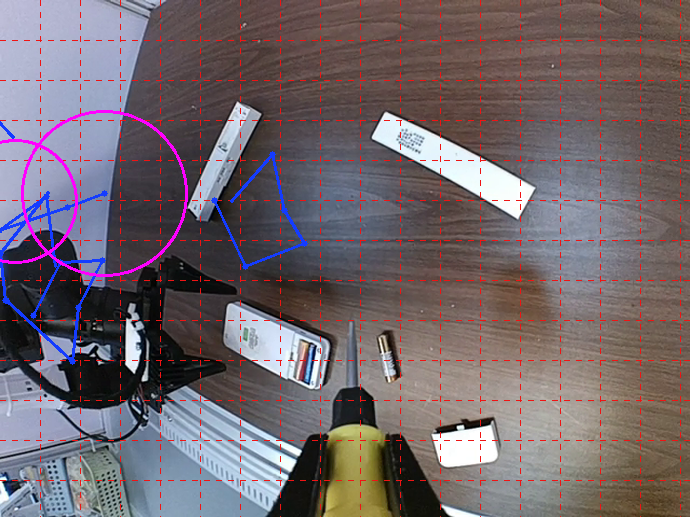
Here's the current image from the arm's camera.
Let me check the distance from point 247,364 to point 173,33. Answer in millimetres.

roughly 592 mm

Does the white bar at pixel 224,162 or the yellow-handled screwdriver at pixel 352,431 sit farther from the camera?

the white bar

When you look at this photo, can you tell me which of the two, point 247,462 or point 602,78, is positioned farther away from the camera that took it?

point 247,462

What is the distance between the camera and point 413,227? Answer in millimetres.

roughly 310 mm

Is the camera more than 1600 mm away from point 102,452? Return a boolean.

false

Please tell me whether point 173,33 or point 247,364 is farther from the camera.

point 173,33

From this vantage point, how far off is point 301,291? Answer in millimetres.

roughly 370 mm

